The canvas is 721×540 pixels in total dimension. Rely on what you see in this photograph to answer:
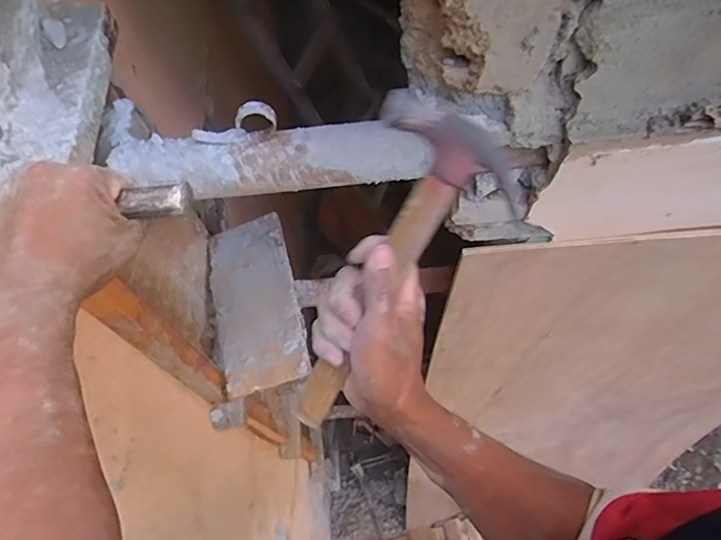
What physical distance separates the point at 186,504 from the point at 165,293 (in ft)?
1.179

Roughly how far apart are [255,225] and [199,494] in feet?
1.787

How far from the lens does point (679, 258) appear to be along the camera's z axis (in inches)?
34.37

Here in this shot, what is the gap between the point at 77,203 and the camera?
32.8cm

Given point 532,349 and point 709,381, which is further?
point 709,381

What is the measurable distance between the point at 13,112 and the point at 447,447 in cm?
54.8

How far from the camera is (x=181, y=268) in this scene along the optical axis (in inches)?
39.45

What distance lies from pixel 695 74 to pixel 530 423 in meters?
1.421

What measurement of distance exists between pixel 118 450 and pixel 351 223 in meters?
2.352

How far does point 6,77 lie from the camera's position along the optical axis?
53.1 cm

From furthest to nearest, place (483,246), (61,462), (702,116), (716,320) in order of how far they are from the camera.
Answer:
(716,320), (483,246), (702,116), (61,462)

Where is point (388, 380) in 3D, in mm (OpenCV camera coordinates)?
(21, 81, 371)

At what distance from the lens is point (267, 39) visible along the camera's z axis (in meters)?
1.623

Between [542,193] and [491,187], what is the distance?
6.5cm

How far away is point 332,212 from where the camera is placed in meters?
2.913

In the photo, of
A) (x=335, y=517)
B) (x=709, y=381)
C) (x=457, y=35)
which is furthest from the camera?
(x=335, y=517)

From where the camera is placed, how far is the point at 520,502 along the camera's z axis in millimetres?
395

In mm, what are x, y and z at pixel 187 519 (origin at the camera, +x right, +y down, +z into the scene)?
(-283, 409, 835)

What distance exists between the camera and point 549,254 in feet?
2.622

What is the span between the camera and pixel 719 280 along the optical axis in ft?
3.251

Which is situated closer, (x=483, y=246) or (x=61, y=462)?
(x=61, y=462)

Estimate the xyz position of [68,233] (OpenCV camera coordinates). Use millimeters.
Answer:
(-189, -24, 328)

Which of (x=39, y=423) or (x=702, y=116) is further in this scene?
(x=702, y=116)
